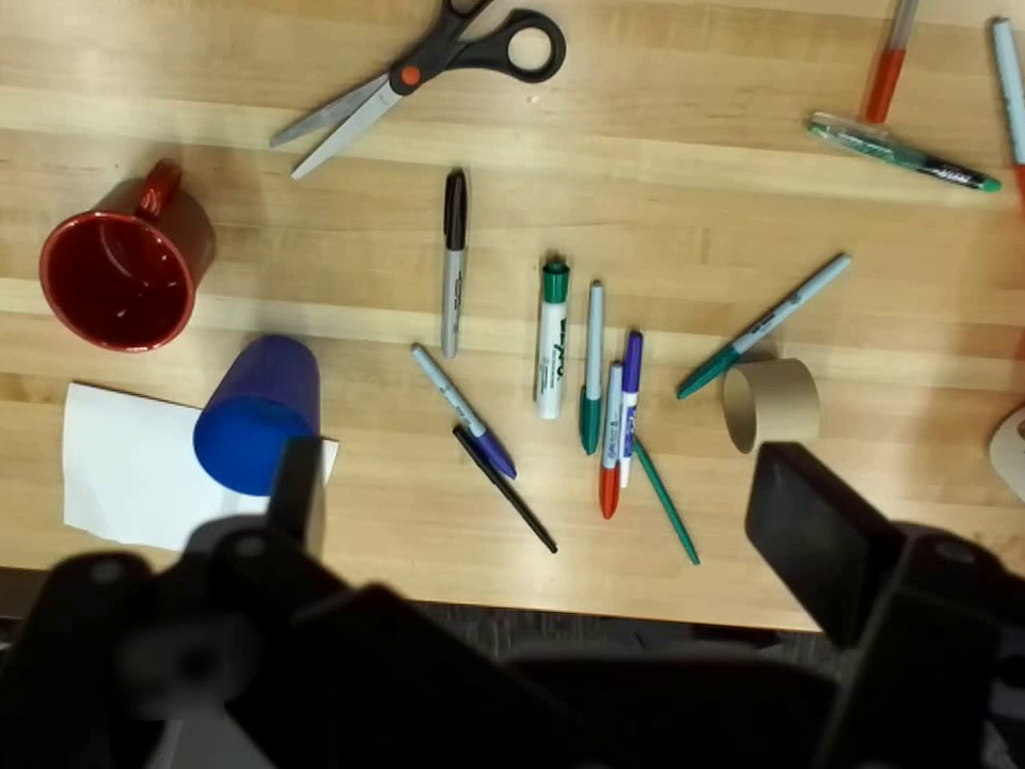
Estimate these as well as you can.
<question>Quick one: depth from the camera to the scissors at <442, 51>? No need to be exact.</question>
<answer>about 45 centimeters</answer>
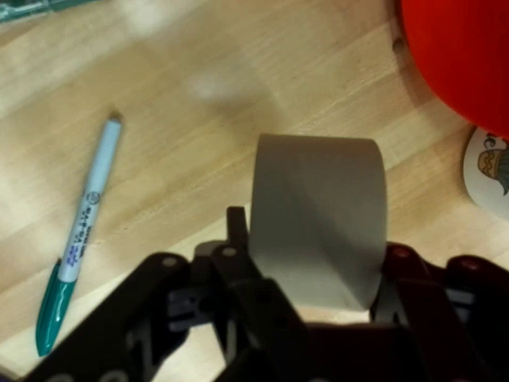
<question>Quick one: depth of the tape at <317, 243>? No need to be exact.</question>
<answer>about 13 centimeters</answer>
